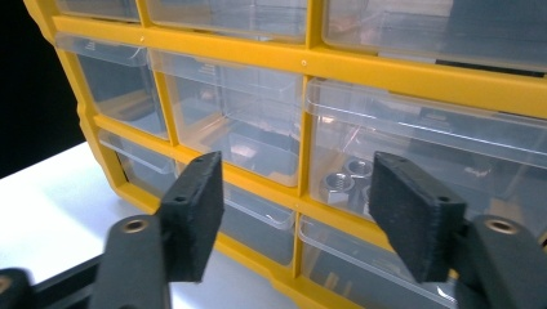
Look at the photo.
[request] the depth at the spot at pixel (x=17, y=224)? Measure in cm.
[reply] about 32.4cm
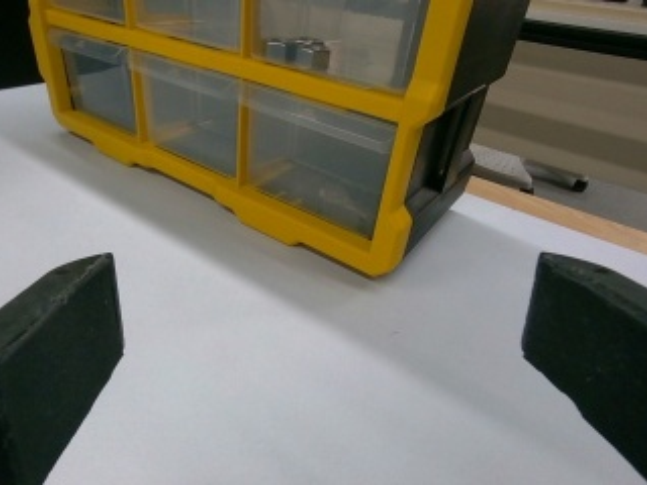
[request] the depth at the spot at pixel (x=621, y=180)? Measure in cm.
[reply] about 121.1cm
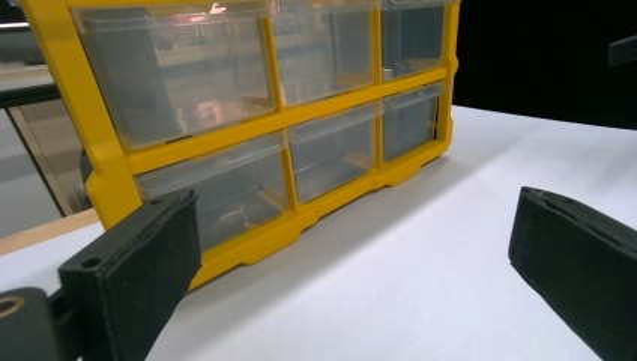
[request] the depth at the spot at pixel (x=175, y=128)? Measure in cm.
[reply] about 22.2cm
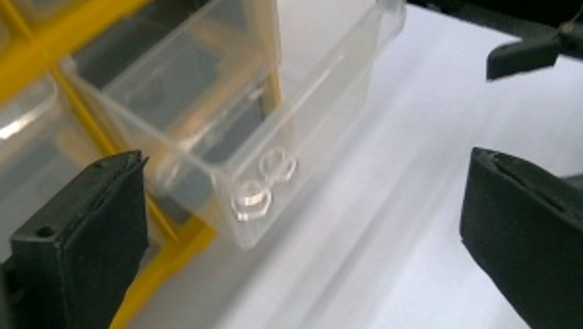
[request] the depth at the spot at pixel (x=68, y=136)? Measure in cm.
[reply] about 19.4cm
